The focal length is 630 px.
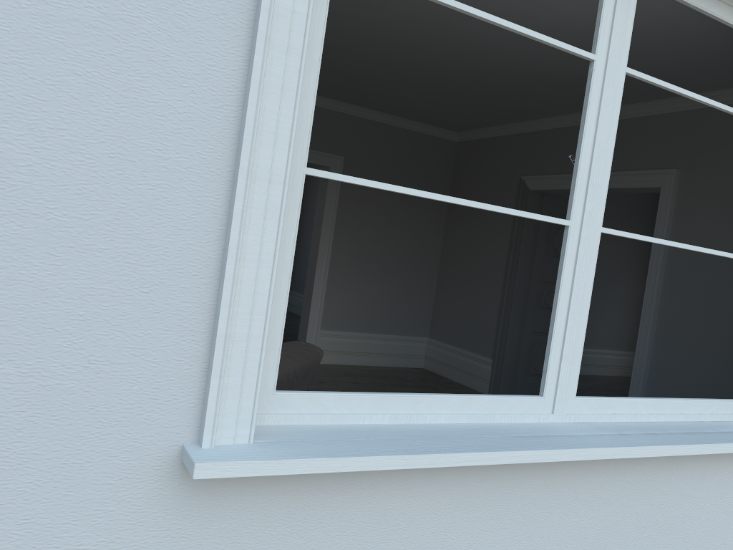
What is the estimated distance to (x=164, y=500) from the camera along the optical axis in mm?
1445

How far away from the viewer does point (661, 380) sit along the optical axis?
473 centimetres

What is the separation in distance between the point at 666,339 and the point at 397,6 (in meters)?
3.07

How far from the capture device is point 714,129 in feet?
15.0

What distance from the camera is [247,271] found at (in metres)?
1.47

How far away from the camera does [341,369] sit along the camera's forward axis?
658 cm

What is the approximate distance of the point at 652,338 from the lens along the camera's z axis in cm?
482

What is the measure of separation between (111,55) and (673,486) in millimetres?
2292

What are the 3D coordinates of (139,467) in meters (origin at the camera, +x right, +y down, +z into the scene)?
(-0.50, 0.44, 1.41)

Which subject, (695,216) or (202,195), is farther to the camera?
(695,216)

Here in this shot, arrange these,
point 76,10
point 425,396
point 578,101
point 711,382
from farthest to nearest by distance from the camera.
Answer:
1. point 578,101
2. point 711,382
3. point 425,396
4. point 76,10

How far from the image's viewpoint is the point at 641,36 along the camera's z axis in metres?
3.72

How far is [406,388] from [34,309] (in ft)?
16.6

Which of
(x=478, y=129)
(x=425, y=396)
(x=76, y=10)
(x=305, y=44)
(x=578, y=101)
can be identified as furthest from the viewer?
(x=478, y=129)

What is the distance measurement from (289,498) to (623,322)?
8.30 meters

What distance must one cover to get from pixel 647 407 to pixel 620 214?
22.6 ft

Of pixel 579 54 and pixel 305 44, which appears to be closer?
pixel 305 44

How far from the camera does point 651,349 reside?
4826mm

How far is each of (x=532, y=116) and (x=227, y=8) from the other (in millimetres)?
5044

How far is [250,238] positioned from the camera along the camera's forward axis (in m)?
1.46

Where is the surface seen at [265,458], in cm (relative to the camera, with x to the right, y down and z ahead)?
(-23, 42, 143)

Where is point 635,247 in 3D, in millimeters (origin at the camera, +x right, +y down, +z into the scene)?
(3781, -330, 8930)

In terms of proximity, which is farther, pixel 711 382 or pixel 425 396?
pixel 711 382
